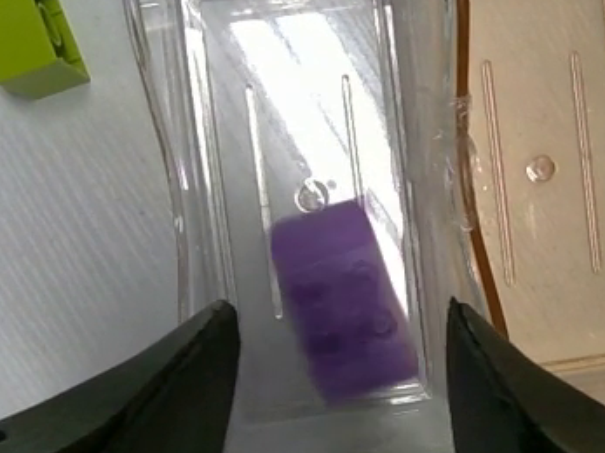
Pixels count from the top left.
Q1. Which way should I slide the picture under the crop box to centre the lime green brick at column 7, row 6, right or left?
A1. right

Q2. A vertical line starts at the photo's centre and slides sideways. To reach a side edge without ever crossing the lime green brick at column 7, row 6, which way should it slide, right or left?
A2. right

